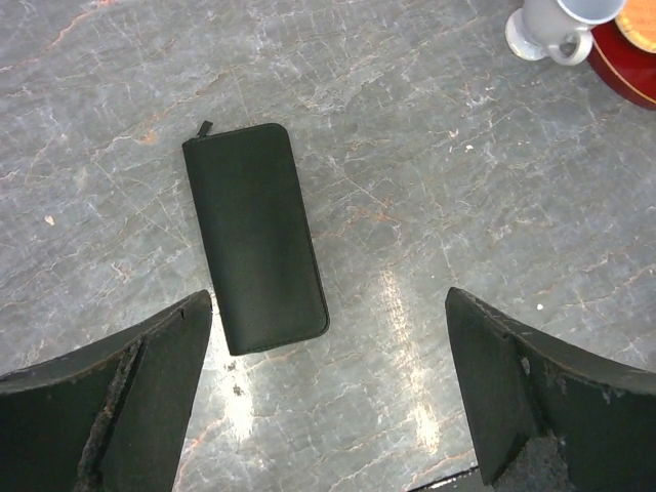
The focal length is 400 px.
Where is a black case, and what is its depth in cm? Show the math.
Position in the image: (240, 169)
Opposite edges: (233, 132), (280, 345)
Apparent span = sqrt((280 - 233)^2 + (345 - 132)^2) = 218 px
Physical span ≈ 22.0 cm
Distance from the camera = focal length * physical span / apparent span = 400 * 22.0 / 218 = 40.4 cm
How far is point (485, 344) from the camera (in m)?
0.111
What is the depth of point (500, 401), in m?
0.101
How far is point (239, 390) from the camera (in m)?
0.415
